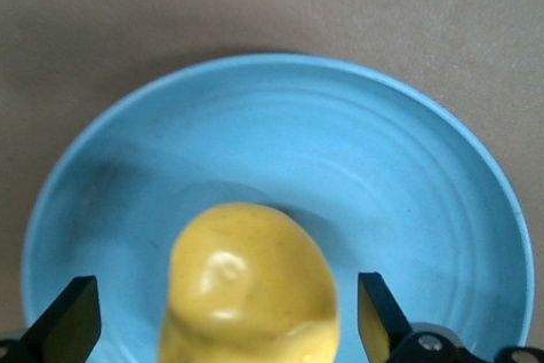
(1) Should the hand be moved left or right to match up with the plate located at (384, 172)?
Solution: right
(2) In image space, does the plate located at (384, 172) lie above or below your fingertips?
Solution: above
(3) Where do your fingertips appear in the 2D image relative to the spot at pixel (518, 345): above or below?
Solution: above
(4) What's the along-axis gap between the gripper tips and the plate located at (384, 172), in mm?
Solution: 16 mm
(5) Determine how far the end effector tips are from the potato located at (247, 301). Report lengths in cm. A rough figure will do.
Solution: 3 cm
